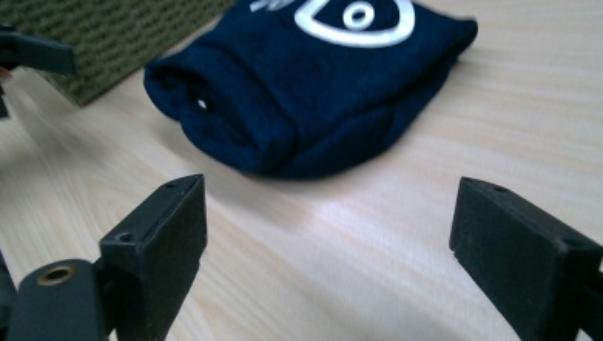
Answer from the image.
Guess how far point (443, 247) is from the lens. A rough figure will do. Tell me briefly.
From where the picture was taken, point (443, 247) is about 6 inches away.
depth check: point (315, 337) vs point (568, 148), which is farther
Tell me briefly.
Between point (315, 337) and point (568, 148), the one lying at greater depth is point (568, 148).
Judging by depth only, is point (457, 73) nearer to the viewer than point (352, 219)?
Nope.
Is point (377, 275) set back farther from the camera than point (279, 116)?
Nope.
Based on this photo, what's the distance between point (457, 73) and point (377, 275)? A rough figure will do. Tell me briefly.
The real-world distance between point (457, 73) and point (377, 275) is approximately 6 inches.
What is the distance between point (352, 219) and point (568, 148), measured point to point? A rough figure will do. Tell me briefly.
Point (352, 219) and point (568, 148) are 4 inches apart.
